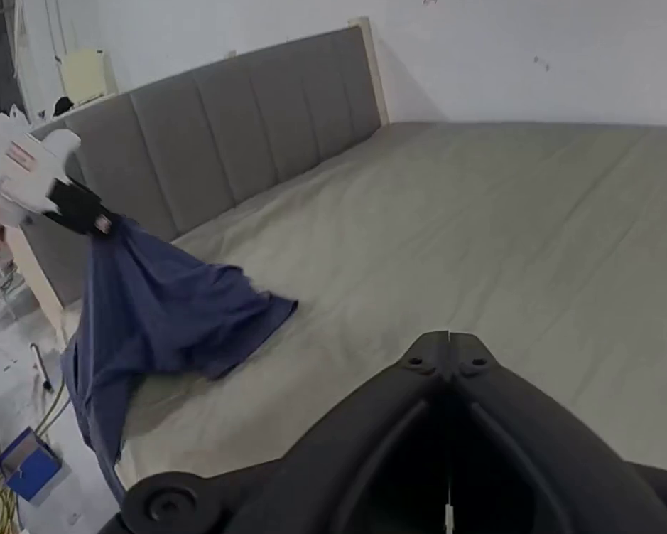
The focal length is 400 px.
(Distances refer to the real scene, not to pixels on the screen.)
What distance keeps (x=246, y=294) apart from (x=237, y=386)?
0.139 m

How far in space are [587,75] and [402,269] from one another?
0.773 meters

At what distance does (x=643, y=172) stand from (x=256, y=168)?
3.041ft

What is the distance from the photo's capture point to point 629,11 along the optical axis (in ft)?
2.110

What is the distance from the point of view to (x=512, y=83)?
3.242 feet

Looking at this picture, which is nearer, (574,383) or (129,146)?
(574,383)

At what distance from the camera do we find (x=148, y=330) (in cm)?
50.4

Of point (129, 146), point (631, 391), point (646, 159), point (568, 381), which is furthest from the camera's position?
point (129, 146)

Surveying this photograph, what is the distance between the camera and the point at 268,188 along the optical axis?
110.2 centimetres

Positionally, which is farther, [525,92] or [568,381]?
[525,92]

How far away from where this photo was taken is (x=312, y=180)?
1.039 meters

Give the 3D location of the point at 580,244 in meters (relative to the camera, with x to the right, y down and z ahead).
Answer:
(0.348, -0.019, 0.502)

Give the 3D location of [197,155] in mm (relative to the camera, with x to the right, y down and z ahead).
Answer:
(-336, -248, 933)

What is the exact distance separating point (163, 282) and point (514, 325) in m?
0.438

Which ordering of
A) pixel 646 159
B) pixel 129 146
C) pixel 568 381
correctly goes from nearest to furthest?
pixel 568 381, pixel 646 159, pixel 129 146

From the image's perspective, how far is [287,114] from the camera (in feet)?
3.527

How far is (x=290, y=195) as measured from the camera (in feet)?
3.247

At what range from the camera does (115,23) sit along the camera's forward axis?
2913 millimetres

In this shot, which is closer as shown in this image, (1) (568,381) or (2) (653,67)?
(1) (568,381)

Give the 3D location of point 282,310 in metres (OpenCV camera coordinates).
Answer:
(-0.074, 0.063, 0.588)

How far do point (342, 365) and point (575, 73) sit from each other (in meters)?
0.950

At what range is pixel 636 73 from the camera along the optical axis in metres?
0.723

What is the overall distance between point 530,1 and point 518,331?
2.999ft
